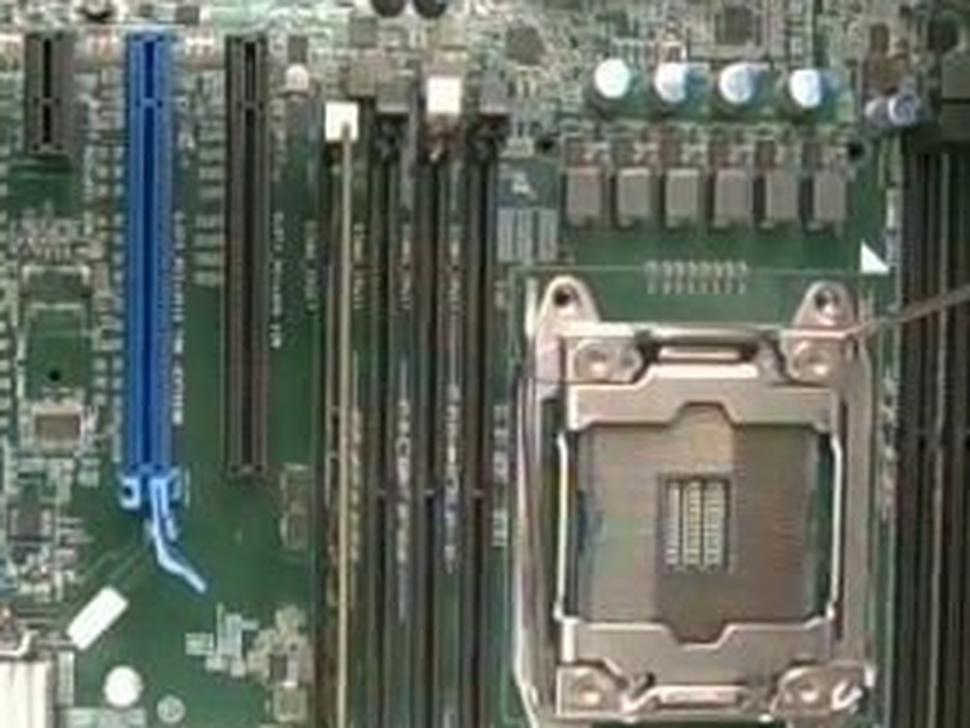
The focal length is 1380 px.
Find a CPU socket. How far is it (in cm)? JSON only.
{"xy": [691, 498], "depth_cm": 29.1}
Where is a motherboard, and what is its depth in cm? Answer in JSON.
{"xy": [355, 260], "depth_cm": 28.8}
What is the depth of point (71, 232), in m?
0.288
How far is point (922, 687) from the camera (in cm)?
29.3
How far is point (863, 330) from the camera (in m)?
0.285
